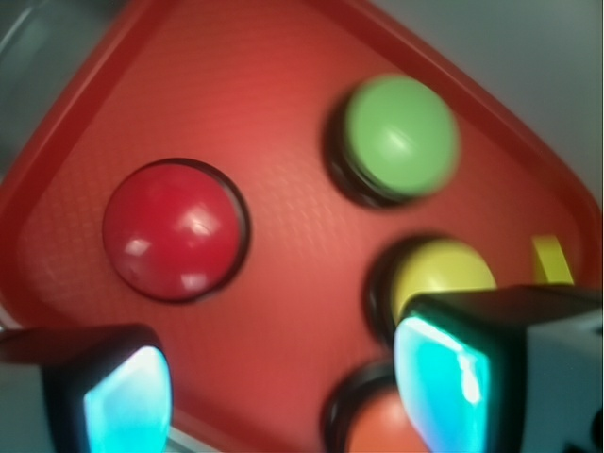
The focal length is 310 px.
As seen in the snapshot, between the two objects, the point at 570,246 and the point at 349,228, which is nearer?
the point at 349,228

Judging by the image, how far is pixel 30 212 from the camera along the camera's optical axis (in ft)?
0.58

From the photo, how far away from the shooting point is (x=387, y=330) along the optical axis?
20.0 centimetres

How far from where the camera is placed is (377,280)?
20.4 cm

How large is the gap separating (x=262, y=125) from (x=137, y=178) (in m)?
0.09

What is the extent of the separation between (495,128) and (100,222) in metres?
0.28

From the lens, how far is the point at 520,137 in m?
0.23

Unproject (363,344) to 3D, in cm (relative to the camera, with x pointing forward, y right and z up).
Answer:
(20.7, 5.2, -7.6)

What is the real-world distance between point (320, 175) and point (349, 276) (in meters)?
0.07

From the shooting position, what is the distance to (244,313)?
7.71 inches

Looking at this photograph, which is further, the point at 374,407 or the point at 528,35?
the point at 528,35

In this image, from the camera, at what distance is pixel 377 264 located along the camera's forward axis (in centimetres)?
21.0

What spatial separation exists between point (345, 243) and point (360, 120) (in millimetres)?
78

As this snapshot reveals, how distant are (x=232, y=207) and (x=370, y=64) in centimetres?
14.7

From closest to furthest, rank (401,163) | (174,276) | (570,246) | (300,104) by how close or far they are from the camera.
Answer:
1. (174,276)
2. (401,163)
3. (300,104)
4. (570,246)

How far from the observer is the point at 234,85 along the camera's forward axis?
0.659 ft

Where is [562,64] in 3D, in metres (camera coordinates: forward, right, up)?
(0.245, 0.247, 0.149)

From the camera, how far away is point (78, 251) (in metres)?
0.18

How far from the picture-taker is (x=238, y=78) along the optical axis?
0.20 meters

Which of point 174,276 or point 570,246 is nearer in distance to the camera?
point 174,276

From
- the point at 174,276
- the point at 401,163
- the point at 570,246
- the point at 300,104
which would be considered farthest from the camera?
the point at 570,246

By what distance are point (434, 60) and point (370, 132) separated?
3.73 inches

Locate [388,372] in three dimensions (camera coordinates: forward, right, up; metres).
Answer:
(0.205, 0.068, -0.095)
